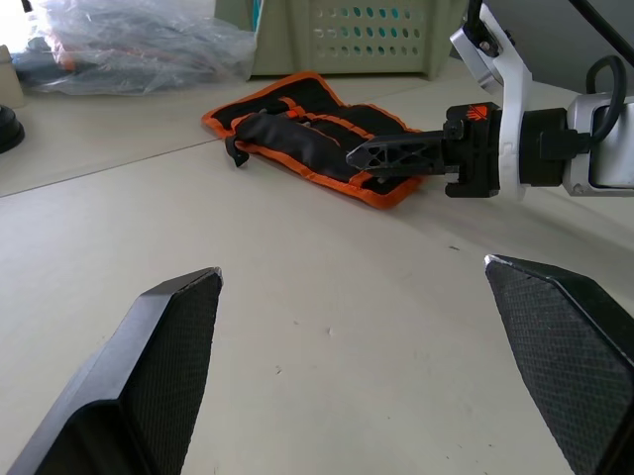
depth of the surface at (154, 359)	2.5 in.
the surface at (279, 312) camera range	8.1 in.
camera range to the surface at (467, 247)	10.4 in.
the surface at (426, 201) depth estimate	12.1 in.
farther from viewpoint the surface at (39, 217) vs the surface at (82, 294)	The surface at (39, 217).
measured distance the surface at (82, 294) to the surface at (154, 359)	6.6 in.
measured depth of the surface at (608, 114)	7.8 in.
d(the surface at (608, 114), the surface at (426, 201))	5.1 in.
